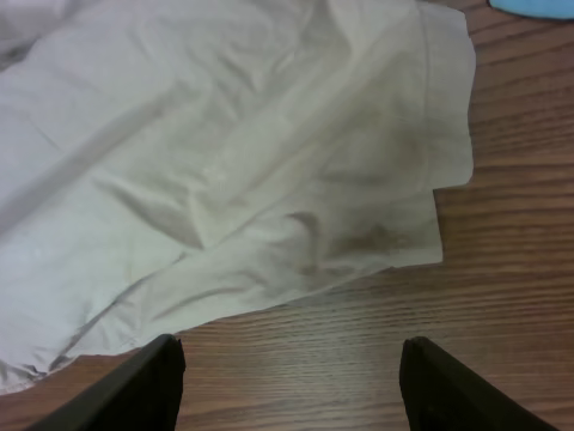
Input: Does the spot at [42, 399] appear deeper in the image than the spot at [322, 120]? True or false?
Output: True
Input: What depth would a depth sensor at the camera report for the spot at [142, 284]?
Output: Around 0.289 m
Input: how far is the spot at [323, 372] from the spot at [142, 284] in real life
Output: Around 0.148 m
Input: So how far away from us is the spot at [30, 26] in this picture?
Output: Around 0.251 m
